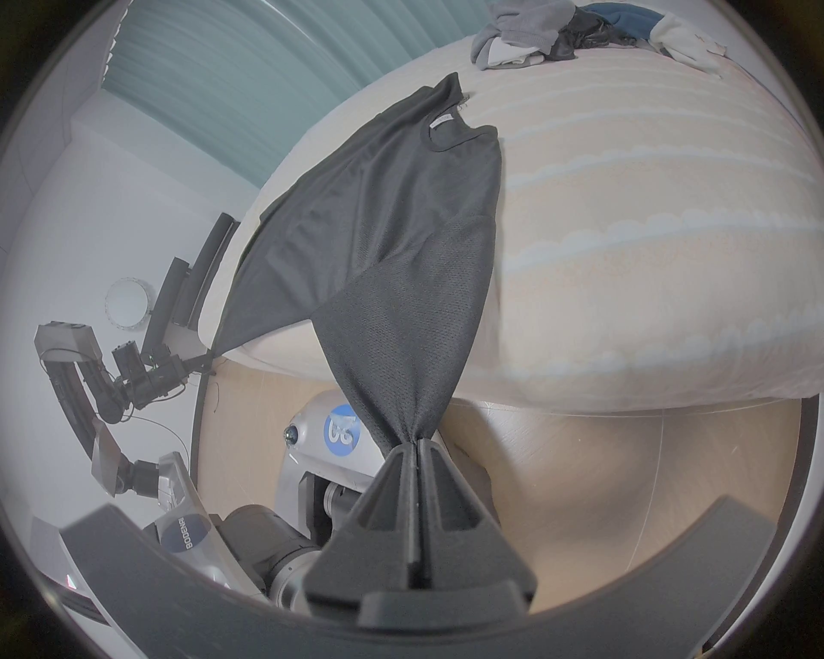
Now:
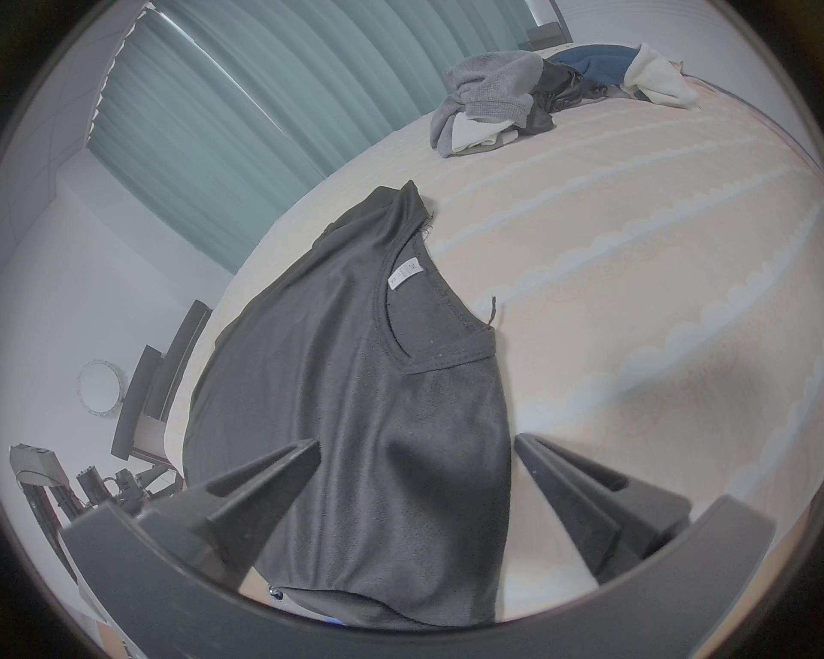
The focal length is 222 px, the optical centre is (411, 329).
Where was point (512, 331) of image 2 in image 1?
[507, 148]
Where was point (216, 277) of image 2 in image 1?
[242, 190]
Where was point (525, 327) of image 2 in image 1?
[516, 146]
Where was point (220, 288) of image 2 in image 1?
[248, 199]
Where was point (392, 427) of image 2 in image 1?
[429, 192]
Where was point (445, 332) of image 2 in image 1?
[467, 151]
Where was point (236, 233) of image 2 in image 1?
[264, 146]
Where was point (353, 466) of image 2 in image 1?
[399, 218]
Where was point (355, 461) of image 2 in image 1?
[401, 216]
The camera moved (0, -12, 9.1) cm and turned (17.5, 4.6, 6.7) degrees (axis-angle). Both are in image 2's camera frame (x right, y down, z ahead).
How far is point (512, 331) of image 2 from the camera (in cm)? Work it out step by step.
Same point in image 1: (507, 148)
Lens distortion: too large to triangulate
Depth by eye ≈ 12.1 cm
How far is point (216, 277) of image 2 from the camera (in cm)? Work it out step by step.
Same point in image 1: (242, 190)
Lens distortion: too large to triangulate
Depth by eye ≈ 191.7 cm
